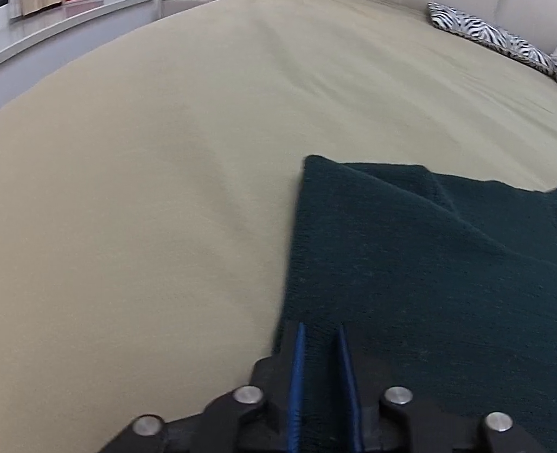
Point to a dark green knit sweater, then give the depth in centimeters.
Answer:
(503, 283), 14.2 centimeters

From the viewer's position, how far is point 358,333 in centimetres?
12.2

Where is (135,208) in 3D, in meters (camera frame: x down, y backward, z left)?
(-0.011, -0.179, 0.082)

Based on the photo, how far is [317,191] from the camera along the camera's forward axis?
17.9 centimetres

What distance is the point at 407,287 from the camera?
0.138 metres

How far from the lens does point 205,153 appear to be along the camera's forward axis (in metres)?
0.222

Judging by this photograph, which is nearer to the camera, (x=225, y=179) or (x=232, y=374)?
(x=232, y=374)

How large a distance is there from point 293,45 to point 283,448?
1.580 feet

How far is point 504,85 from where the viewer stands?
54.1 centimetres

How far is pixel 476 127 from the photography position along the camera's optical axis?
1.085 feet

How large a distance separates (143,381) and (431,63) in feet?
2.029

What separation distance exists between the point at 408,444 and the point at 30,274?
17.9 cm

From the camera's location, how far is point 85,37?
38.37 inches

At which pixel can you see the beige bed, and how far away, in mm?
[123, 207], 178 mm

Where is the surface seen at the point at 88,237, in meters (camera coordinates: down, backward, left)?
(0.005, -0.159, 0.103)

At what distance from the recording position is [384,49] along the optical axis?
501mm

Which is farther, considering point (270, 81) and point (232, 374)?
point (270, 81)

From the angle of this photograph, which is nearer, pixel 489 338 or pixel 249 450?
pixel 249 450

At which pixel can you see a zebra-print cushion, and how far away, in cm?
(487,28), 97.7 cm

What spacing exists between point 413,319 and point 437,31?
117.0cm
